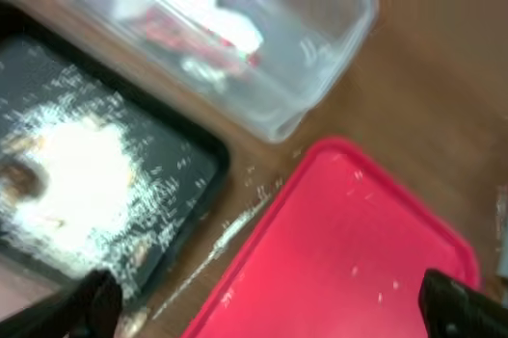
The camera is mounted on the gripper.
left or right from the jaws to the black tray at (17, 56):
Left
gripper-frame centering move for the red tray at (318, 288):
5.5 centimeters to the right, 19.9 centimeters down
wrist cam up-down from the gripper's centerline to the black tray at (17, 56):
4.2 centimeters up
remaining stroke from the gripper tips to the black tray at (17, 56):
25.6 centimeters
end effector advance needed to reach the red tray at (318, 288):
18.9 centimeters
